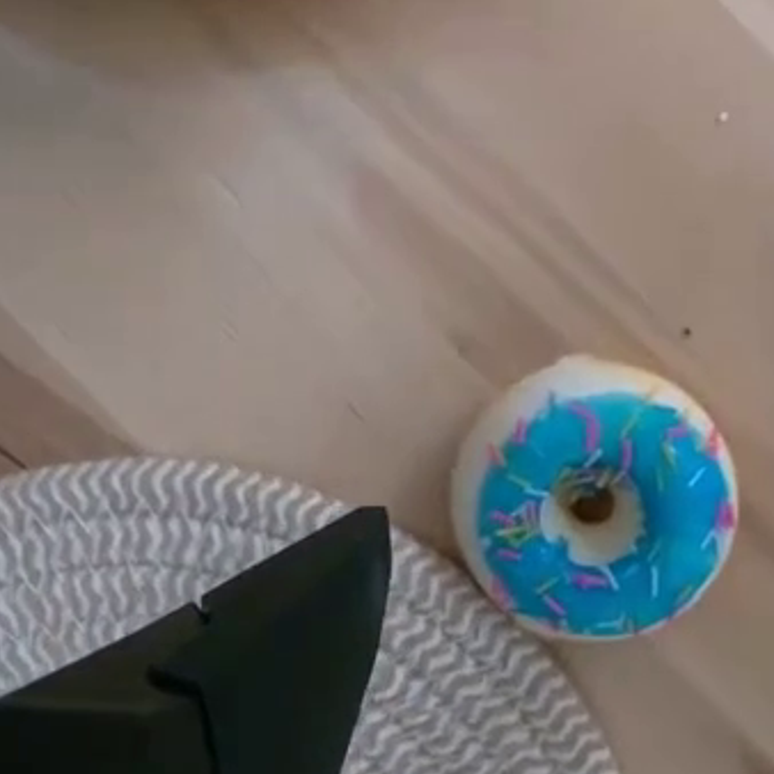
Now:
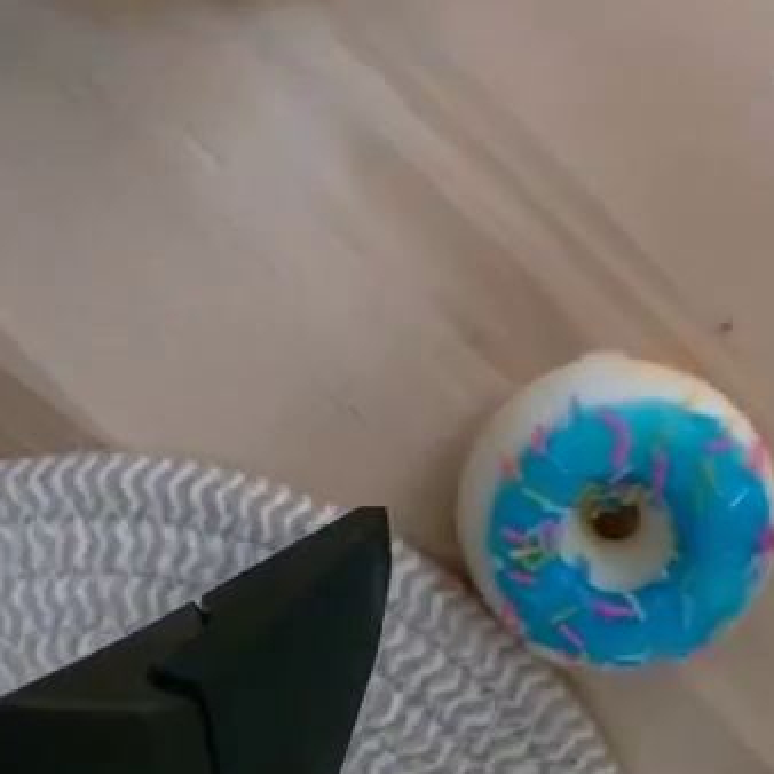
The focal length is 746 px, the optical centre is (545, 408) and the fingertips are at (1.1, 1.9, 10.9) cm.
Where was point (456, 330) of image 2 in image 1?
[447, 340]
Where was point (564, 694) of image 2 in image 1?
[550, 666]
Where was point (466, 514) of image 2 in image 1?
[457, 499]
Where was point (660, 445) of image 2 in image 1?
[626, 432]
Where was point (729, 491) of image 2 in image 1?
[687, 470]
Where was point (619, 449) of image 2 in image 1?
[590, 437]
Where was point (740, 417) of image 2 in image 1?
[697, 408]
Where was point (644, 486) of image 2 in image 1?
[614, 469]
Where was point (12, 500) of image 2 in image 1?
[55, 501]
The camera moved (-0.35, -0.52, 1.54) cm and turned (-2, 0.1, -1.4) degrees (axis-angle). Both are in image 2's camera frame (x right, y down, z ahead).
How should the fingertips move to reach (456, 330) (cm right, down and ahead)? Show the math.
Match in image 1: (447, 340)
Lens distortion: small
Without the rotation = (447, 340) rotated by (2, -0.1, 1.4) degrees = (447, 311)
Disparity in y = 311 − 330 = -19 px
Pixels from centre = 311 − 408 = -97 px
Depth = (focal length × move down − pixels from centre × move ahead) / disparity = (746 × (-0.52) − (-97) × 1.54) / (-19) = (-387.92 − (-149.38)) / (-19) = -238.54 / (-19) = 12.6 cm
Right of the camera = (x − centre x) × depth / focal length = (456 − 545) × 12.6 / 746 = -1.5 cm
Down from the camera = (y − centre y) × depth / focal length = (330 − 408) × 12.6 / 746 = -1.3 cm
From the fingertips = (right, down, depth) − fingertips = (-1.5, -1.3, 12.6) − (1.1, 1.9, 10.9) = (-2.6, -3.2, 1.7) cm
If I closed now, would that point be between the fingertips? no
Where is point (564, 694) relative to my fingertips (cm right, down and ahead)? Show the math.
Match in image 1: (550, 666)
Lens distortion: small
Without the rotation = (550, 666) rotated by (2, -0.1, 1.4) degrees = (543, 637)
Disparity in y = 637 − 694 = -57 px
Pixels from centre = 637 − 408 = 229 px
Depth = (focal length × move down − pixels from centre × move ahead) / disparity = (746 × (-0.52) − 229 × 1.54) / (-57) = (-387.92 − 352.66) / (-57) = -740.58 / (-57) = 13.0 cm
Right of the camera = (x − centre x) × depth / focal length = (564 − 545) × 13.0 / 746 = 0.3 cm
Down from the camera = (y − centre y) × depth / focal length = (694 − 408) × 13.0 / 746 = 5.0 cm
From the fingertips = (right, down, depth) − fingertips = (0.3, 5.0, 13.0) − (1.1, 1.9, 10.9) = (-0.8, 3.1, 2.1) cm
If I closed now, would that point be between the fingertips? no
